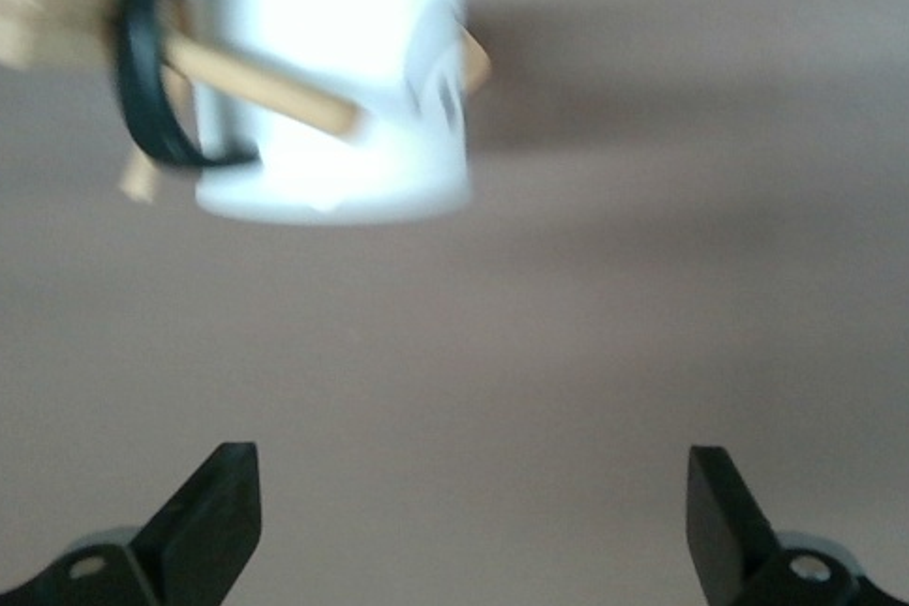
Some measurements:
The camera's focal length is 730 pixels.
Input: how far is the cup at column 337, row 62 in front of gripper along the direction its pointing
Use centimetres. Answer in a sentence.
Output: The approach-axis offset between the TCP and the cup at column 337, row 62 is 5.8 cm.
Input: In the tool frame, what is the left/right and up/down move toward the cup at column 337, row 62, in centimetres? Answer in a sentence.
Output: The sideways and vertical offset from the gripper's axis to the cup at column 337, row 62 is 4.4 cm to the left and 10.1 cm up.
